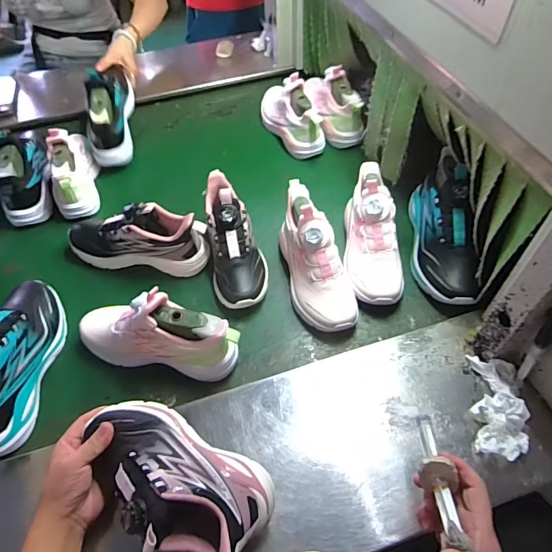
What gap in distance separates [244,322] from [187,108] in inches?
24.12

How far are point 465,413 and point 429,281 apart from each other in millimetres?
208

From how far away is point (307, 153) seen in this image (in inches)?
34.64

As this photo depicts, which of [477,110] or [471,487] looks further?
[477,110]

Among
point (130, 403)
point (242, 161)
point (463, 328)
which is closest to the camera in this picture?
point (130, 403)

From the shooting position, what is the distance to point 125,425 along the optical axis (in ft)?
1.54

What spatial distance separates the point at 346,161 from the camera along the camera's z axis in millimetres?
896

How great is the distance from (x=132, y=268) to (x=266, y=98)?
1.677 feet

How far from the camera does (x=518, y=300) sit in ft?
1.60

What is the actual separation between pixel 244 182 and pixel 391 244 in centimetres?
34.1

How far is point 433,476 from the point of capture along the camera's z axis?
16.05 inches

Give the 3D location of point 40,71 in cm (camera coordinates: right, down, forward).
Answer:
(-67.3, -58.3, 120.8)

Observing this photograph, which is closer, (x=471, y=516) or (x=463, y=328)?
(x=471, y=516)

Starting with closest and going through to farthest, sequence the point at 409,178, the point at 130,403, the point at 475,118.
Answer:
the point at 130,403
the point at 475,118
the point at 409,178

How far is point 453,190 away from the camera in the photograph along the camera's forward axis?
64.2cm

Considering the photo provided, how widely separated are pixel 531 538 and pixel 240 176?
29.00 inches

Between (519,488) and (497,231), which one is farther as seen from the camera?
(497,231)

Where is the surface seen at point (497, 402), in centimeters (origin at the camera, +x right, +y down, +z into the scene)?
(27.5, 15.7, 52.8)

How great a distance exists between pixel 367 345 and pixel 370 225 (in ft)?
0.61

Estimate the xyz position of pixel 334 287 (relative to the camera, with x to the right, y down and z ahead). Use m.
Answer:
(0.089, 0.018, 0.649)

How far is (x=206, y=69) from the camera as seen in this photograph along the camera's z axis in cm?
131.6

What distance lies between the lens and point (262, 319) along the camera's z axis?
0.68m

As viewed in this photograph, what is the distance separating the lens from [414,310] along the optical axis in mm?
663
